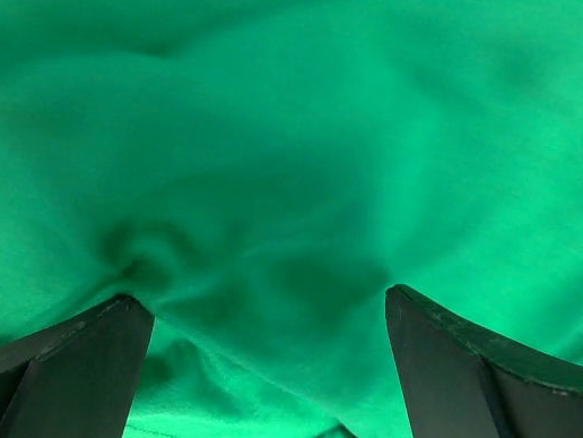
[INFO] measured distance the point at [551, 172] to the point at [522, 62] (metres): 0.04
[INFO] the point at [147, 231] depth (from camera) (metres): 0.12
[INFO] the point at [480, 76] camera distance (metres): 0.13
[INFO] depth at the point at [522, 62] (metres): 0.13
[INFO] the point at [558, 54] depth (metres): 0.12
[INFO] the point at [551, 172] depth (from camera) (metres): 0.14
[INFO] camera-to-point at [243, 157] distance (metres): 0.12
